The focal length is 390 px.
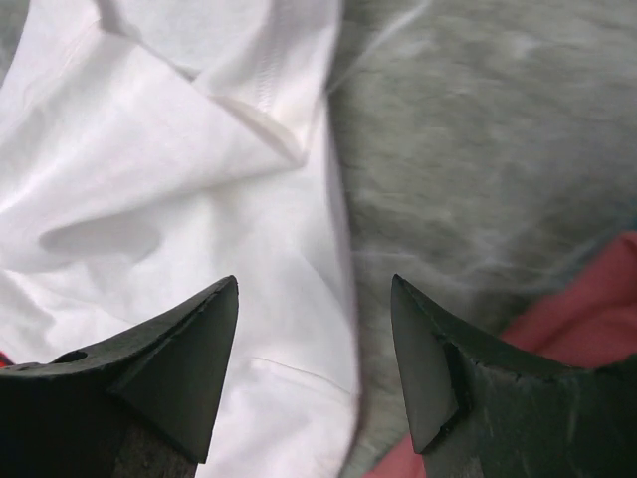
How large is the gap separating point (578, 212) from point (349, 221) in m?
0.093

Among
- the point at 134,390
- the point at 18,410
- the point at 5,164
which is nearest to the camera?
the point at 18,410

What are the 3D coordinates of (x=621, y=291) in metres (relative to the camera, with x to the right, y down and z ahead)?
(0.098, 0.018, 0.129)

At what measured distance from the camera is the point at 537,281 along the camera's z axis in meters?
0.168

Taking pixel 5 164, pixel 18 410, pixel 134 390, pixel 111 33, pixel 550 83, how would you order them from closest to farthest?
pixel 18 410, pixel 134 390, pixel 550 83, pixel 111 33, pixel 5 164

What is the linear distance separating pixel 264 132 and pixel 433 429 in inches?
5.12

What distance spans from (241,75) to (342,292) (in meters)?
0.106

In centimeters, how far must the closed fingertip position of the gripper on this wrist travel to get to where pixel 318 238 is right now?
3.6

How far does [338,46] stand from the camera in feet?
0.494

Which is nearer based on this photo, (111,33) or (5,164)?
(111,33)

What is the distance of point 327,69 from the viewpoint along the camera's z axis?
154 mm

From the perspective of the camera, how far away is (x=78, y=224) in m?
0.205

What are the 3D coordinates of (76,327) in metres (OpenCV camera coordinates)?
(-0.150, 0.054, 0.232)

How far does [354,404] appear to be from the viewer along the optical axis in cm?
21.1

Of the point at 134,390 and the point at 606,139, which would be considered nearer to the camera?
the point at 134,390

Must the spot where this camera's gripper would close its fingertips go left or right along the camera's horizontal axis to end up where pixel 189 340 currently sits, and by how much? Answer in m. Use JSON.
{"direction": "left", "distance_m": 0.029}

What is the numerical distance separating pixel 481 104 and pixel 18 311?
28.0 cm

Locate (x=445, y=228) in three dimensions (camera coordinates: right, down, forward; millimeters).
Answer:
(51, -4, 168)

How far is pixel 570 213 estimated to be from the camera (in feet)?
0.510

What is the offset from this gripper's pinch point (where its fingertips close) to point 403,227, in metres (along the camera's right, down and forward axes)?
(0.039, -0.023, 0.022)

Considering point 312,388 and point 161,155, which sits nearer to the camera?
point 161,155

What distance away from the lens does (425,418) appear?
94 mm

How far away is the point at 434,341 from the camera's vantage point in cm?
8.6

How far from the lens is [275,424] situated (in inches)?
9.00

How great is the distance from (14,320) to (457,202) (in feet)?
0.881

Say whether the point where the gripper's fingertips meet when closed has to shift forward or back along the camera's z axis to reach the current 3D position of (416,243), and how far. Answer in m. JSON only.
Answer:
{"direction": "forward", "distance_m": 0.023}

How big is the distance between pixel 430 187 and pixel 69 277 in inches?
7.95
